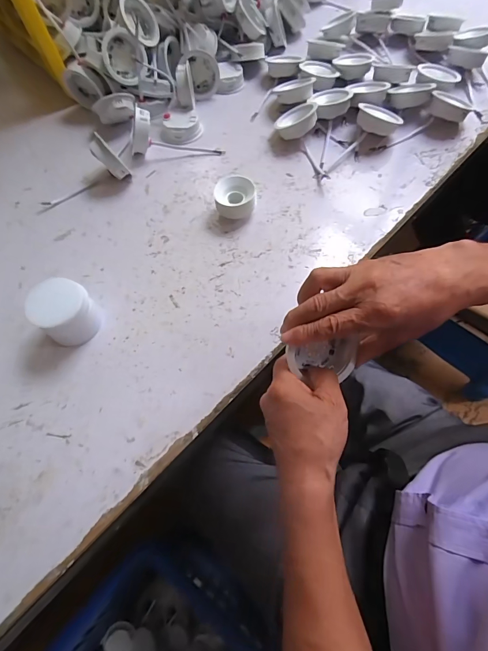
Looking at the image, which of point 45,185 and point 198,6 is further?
point 198,6

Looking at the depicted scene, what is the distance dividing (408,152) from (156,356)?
501mm

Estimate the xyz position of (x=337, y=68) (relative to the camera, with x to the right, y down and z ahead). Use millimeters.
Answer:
(167, -460, 611)

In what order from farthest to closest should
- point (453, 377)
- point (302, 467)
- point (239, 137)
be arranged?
point (453, 377) > point (239, 137) > point (302, 467)

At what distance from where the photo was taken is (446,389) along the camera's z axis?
44.31 inches

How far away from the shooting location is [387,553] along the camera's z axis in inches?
12.47

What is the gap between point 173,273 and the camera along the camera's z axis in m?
0.460

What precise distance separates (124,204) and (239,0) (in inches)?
17.79

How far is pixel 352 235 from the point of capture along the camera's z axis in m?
0.473

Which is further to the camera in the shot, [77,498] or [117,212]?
[117,212]

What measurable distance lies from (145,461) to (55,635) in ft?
1.723

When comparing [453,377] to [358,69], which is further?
[453,377]

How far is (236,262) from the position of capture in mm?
462

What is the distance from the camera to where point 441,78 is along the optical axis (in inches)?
23.03

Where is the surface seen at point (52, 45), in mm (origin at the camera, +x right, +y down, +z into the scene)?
(-321, -470, 573)

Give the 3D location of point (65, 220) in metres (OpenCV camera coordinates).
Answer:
(-0.268, -0.158, 0.512)

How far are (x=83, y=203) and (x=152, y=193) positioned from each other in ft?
0.347

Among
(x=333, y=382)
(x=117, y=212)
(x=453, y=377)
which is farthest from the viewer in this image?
(x=453, y=377)

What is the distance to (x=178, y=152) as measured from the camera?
1.852 feet

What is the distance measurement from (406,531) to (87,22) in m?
0.907

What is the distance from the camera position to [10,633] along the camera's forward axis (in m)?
0.303

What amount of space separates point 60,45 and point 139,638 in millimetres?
1260

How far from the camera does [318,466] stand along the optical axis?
0.838 feet
